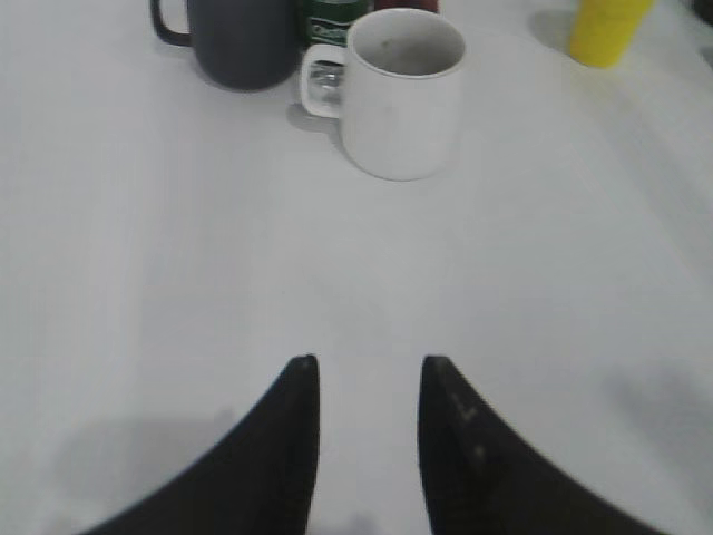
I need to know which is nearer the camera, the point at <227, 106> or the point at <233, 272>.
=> The point at <233, 272>
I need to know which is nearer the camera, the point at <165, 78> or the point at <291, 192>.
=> The point at <291, 192>
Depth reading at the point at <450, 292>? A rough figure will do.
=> 0.34 m
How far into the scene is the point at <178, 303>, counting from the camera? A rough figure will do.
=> 0.33 m
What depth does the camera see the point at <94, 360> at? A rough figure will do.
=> 0.30 m
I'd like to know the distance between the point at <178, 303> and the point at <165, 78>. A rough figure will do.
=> 0.23 m
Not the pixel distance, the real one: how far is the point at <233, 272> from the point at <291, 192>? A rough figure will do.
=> 0.08 m
